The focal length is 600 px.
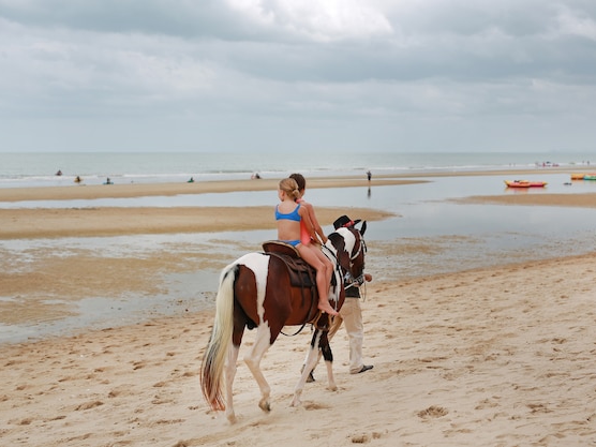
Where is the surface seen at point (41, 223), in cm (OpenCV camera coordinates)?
(-1283, 0, 2985)

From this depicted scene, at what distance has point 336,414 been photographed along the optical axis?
21.4 feet

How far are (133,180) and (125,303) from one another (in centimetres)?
6554

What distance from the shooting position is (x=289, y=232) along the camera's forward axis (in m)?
6.93

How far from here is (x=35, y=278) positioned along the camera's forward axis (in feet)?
56.4

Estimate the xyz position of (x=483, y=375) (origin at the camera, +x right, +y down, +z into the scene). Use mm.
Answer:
(2249, 1841, 7254)

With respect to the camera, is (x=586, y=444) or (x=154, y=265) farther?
(x=154, y=265)

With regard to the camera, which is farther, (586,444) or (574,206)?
(574,206)

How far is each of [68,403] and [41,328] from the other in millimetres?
4892

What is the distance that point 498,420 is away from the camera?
576 centimetres

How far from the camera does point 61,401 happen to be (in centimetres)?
799

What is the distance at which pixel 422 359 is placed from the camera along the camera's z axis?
27.6 ft

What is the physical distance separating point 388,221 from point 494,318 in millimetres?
20410

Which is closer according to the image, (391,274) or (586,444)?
(586,444)

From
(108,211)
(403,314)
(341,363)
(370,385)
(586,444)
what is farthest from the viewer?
(108,211)

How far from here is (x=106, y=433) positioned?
669 centimetres

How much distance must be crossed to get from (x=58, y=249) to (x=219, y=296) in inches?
703

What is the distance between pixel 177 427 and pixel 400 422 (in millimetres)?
2507

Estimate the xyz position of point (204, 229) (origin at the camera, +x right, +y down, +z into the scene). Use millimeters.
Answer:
(-4344, 299, 27711)

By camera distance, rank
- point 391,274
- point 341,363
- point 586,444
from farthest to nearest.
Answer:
1. point 391,274
2. point 341,363
3. point 586,444

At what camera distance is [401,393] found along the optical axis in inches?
272

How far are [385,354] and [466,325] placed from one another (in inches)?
81.7

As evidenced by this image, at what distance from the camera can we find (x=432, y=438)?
18.0ft
